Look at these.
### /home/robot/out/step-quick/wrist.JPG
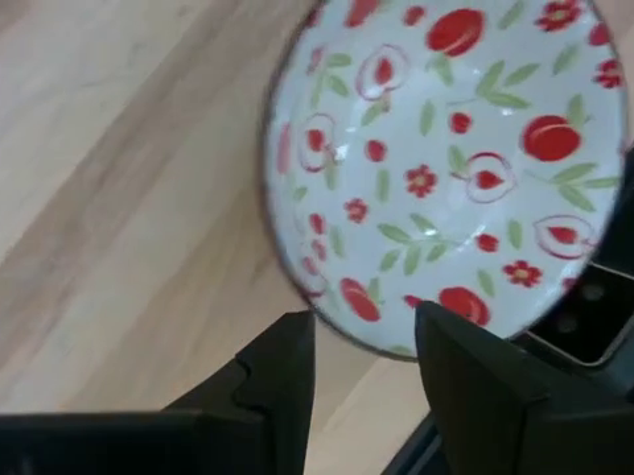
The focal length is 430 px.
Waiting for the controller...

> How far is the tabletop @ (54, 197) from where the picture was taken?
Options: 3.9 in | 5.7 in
5.7 in
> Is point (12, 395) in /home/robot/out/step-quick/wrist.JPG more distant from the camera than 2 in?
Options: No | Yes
Yes
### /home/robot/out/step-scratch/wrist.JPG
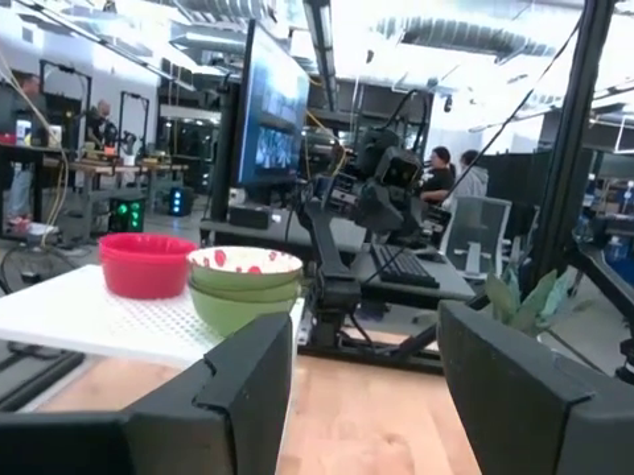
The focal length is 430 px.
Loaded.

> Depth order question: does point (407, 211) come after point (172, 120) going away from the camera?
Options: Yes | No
No
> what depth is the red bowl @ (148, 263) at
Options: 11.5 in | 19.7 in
19.7 in
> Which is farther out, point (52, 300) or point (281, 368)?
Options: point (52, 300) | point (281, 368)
point (52, 300)
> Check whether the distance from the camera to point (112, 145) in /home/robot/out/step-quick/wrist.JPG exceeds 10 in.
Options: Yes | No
No
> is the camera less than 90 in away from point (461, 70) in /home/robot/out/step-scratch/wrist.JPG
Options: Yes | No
No
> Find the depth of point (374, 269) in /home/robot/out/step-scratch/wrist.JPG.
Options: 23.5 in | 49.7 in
49.7 in
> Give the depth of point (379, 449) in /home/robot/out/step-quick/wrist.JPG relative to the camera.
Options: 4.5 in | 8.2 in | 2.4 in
8.2 in
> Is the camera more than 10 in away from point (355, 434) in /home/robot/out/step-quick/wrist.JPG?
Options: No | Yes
No
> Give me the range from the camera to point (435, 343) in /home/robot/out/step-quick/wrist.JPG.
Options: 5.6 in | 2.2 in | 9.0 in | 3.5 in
3.5 in
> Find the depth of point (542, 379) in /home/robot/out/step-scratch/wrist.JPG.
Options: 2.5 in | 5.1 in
2.5 in
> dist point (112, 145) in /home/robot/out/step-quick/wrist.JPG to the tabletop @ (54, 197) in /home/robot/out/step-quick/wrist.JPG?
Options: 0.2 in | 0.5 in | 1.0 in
1.0 in
